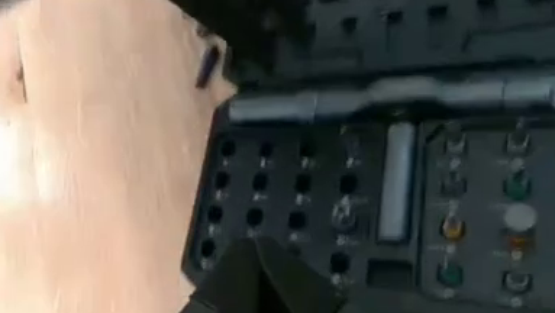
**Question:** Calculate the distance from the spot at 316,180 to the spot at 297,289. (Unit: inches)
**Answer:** Just about 4.5 in.

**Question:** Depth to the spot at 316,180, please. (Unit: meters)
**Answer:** 0.191 m or so.

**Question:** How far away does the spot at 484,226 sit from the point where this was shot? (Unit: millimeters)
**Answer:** I'd say 162 mm.

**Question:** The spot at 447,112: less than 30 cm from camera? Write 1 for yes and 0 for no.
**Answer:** 1

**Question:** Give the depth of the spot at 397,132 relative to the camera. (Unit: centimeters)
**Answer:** Somewhere near 18.5 cm.

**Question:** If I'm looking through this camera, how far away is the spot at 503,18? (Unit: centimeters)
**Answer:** That's 19.4 cm.

